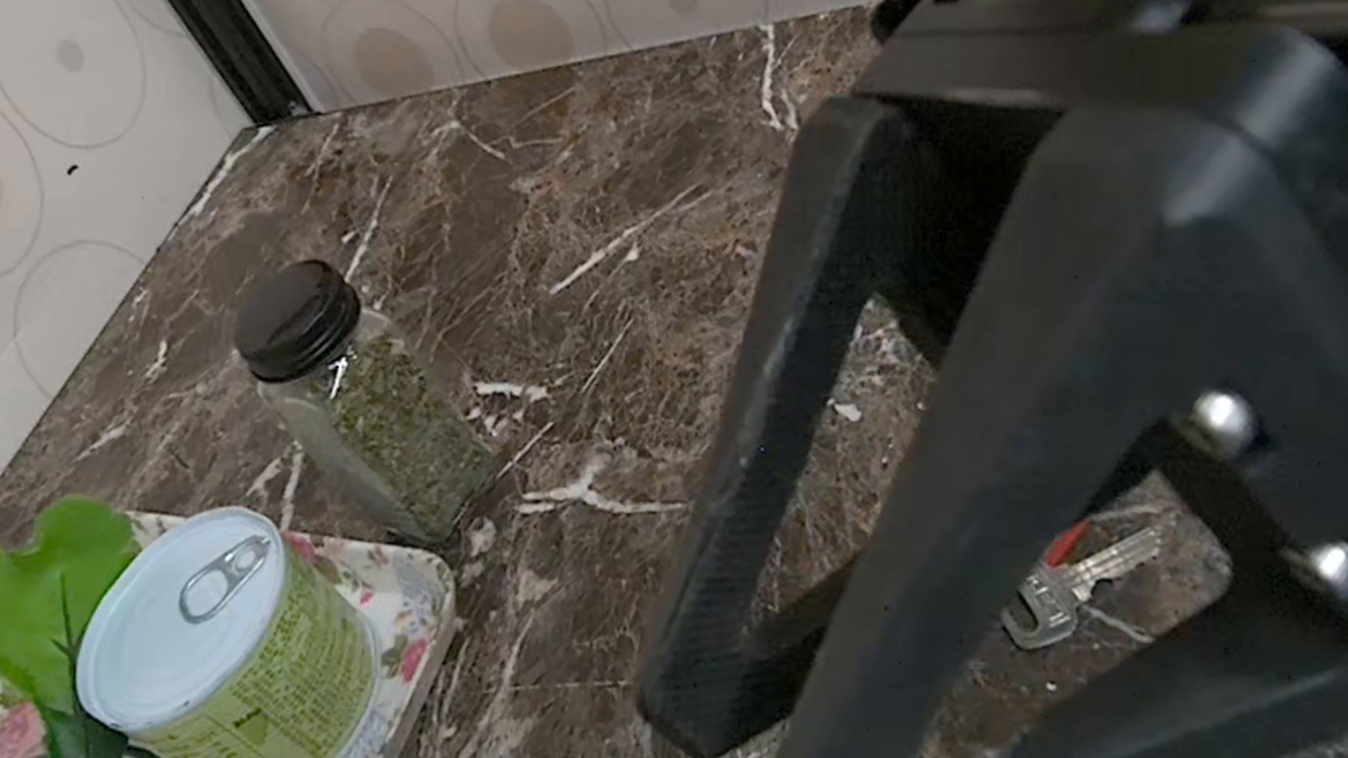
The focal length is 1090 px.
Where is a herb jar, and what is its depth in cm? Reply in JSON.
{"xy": [368, 396], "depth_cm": 38.1}
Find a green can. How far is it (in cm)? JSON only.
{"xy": [229, 658], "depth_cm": 33.4}
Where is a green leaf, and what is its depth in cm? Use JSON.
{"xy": [34, 591], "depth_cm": 34.8}
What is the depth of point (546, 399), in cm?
45.4
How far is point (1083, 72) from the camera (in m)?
0.104
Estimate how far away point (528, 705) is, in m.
0.362
